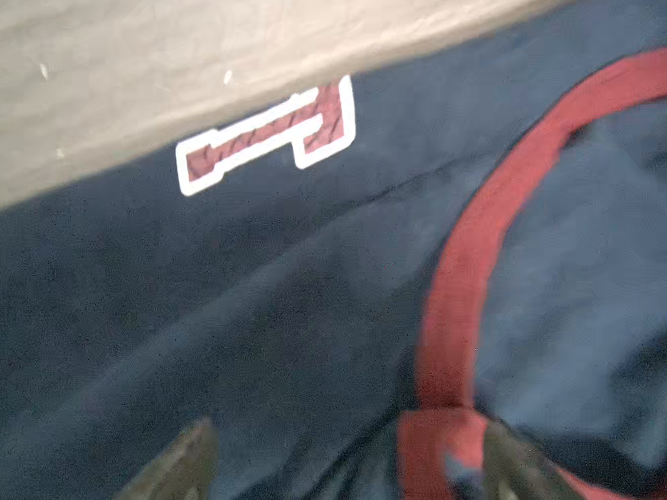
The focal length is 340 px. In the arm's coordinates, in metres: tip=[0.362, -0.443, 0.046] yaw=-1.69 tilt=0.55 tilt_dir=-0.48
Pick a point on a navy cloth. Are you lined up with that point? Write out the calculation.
Navy cloth: at (121, 310)
Spot straight below the gripper: (321, 412)
Gap right in the image ≈ -0.064 m
Gap up in the image ≈ 0.035 m
Image right, in the arm's axes = (cos(yaw), sin(yaw)) = (cos(-1.69), sin(-1.69)) = (-0.119, -0.993)
Image up, in the arm's axes = (-sin(yaw), cos(yaw)) = (0.993, -0.119)
Move = gap right × image right + gap up × image up = -0.064 × (-0.119, -0.993) + 0.035 × (0.993, -0.119) = (0.042, 0.059) m
Target = tip + move = (0.362, -0.443) + (0.042, 0.059) = (0.404, -0.384) m
Length of the move = √(0.042² + 0.059²) = 0.072 m
Lined up (within 0.02 m)? 0.072 ≥ 0.02, so no
